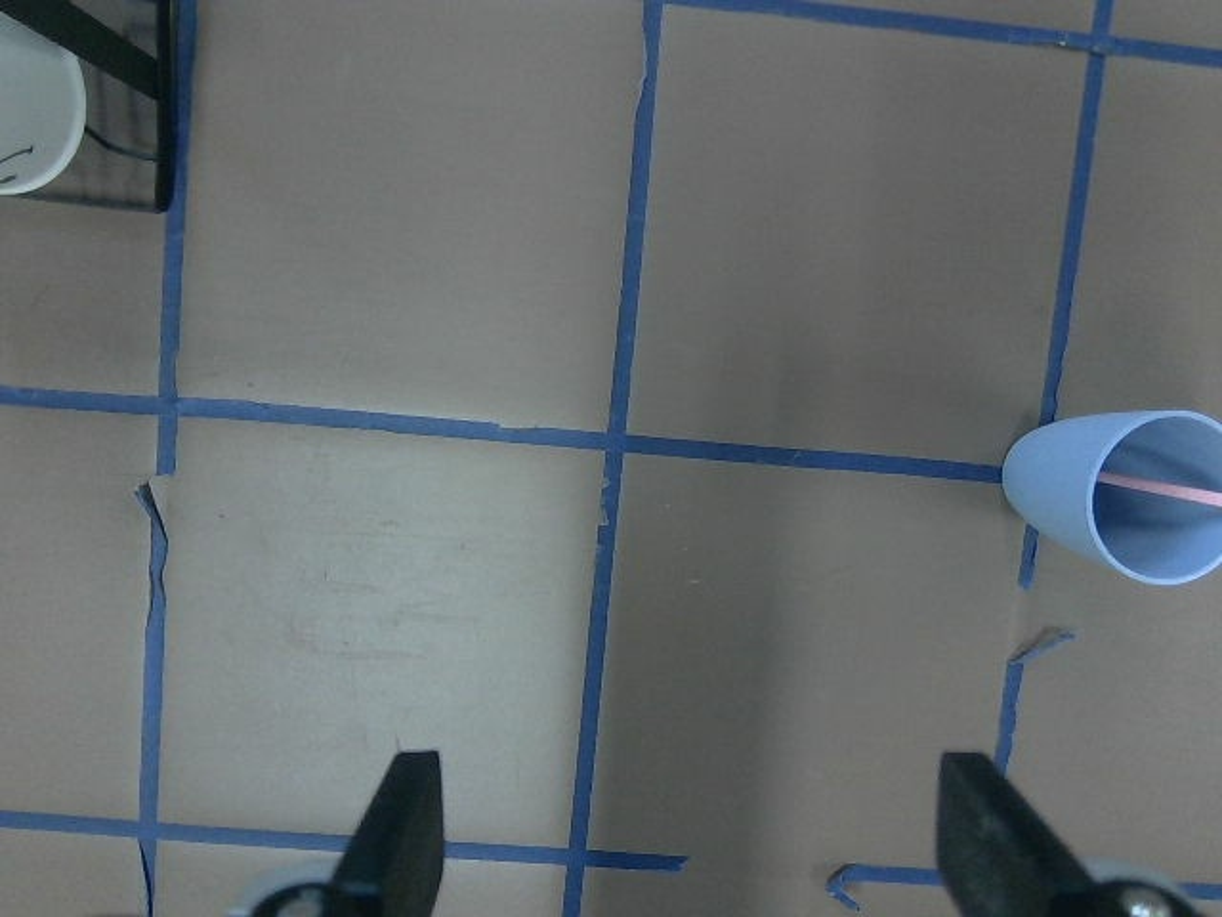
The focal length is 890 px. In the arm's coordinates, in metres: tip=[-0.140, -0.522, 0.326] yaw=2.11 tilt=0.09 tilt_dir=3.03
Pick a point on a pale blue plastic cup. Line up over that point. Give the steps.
Pale blue plastic cup: at (1159, 539)
Spot straight below the gripper: (611, 541)
Gap right in the image: about 0.268 m
Gap up in the image: about 0.003 m
Image right, in the arm's axes = (cos(yaw), sin(yaw)) = (cos(2.11), sin(2.11)) = (-0.513, 0.858)
Image up, in the arm's axes = (-sin(yaw), cos(yaw)) = (-0.858, -0.513)
Move = gap right * image right + gap up * image up = 0.268 * (-0.513, 0.858) + 0.003 * (-0.858, -0.513) = (-0.140, 0.228) m
New position = tip + move = (-0.140, -0.522) + (-0.140, 0.228) = (-0.280, -0.294) m
Distance to move = sqrt((-0.140)^2 + 0.228^2) = 0.268 m
Lined up to begin with (within 0.02 m)? 0.268 >= 0.02, so no
